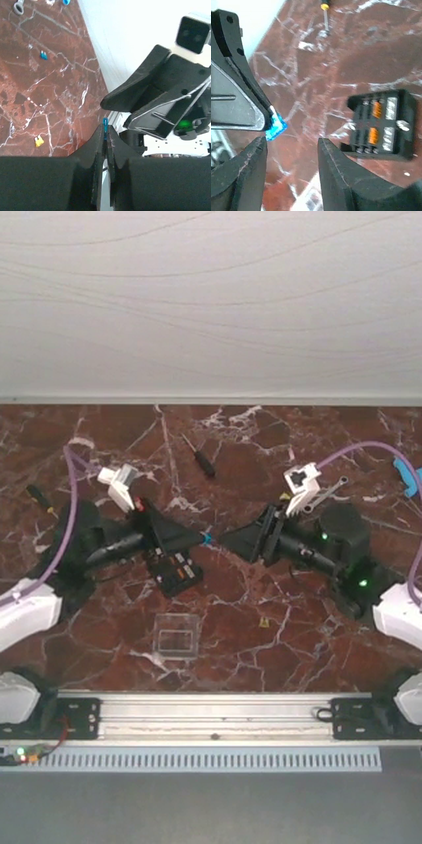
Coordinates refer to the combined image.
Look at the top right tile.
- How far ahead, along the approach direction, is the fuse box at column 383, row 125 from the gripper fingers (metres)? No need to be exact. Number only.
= 0.11
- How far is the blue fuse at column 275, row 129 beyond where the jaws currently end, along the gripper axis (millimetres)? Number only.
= 19
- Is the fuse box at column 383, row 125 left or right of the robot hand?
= right
